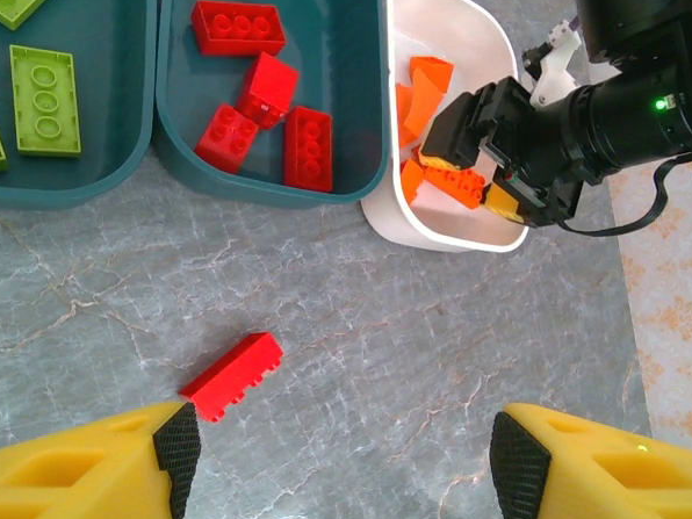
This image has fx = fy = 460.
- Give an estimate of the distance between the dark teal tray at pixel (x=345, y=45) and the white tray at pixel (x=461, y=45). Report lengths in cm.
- Best guess: 14.7 centimeters.
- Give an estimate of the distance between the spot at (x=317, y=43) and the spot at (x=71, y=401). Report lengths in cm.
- Best guess: 33.5 centimeters.
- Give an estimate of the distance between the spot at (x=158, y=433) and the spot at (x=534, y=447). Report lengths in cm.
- Best guess: 6.2 centimeters.
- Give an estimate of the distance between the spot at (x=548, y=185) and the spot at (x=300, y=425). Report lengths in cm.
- Best guess: 25.0 centimeters.
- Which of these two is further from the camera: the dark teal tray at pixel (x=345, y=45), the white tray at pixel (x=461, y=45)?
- I'd go with the white tray.
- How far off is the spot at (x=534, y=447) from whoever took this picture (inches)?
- Estimated at 3.0 inches.
